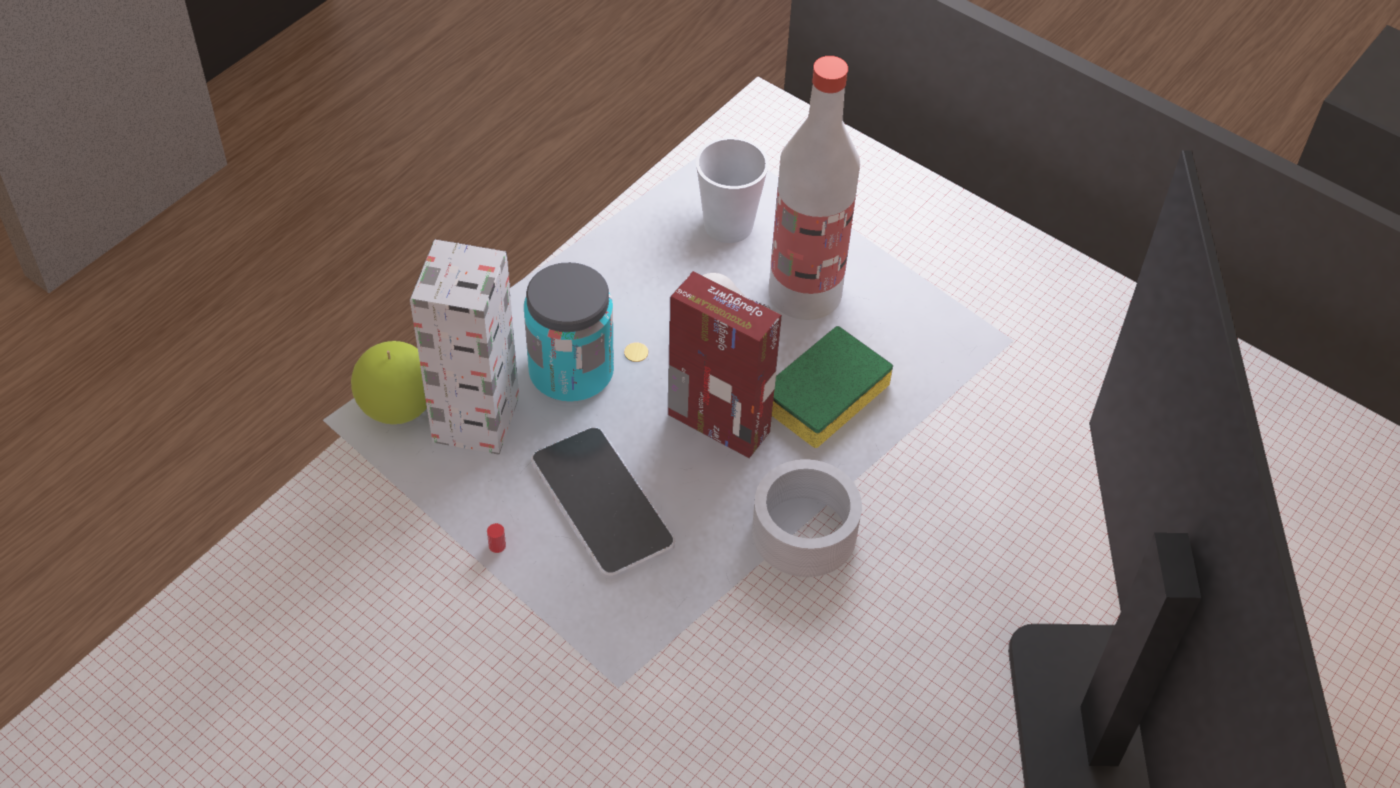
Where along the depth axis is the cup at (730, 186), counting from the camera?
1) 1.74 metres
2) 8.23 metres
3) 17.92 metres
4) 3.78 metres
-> 1)
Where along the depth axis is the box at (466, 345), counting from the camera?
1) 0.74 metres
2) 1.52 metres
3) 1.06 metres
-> 2)
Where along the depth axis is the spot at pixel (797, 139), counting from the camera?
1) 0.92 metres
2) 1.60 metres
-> 2)
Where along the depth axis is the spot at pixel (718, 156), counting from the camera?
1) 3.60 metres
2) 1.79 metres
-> 2)
